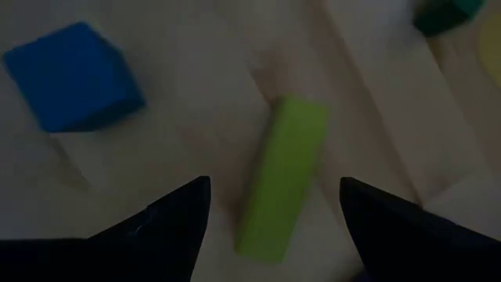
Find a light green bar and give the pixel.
(x=282, y=176)
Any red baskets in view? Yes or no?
no
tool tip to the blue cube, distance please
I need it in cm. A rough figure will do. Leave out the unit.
9
